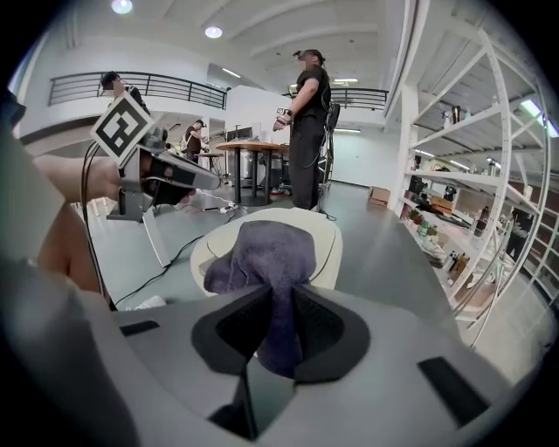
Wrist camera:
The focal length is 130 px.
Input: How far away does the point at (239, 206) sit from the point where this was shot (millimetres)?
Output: 1610 millimetres
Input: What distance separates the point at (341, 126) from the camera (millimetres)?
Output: 4316 millimetres
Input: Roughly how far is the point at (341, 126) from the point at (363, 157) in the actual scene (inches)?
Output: 61.2 inches
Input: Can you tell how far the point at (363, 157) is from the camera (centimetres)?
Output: 447.6 centimetres
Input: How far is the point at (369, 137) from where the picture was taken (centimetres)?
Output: 405.7 centimetres
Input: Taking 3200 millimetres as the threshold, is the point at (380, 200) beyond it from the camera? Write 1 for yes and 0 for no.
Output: 0
